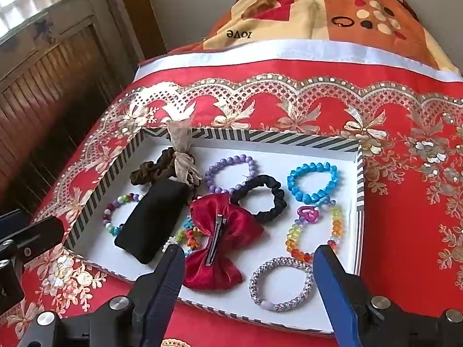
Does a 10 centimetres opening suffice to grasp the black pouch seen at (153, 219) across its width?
Yes.

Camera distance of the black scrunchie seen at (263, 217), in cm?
Approximately 28.7 centimetres.

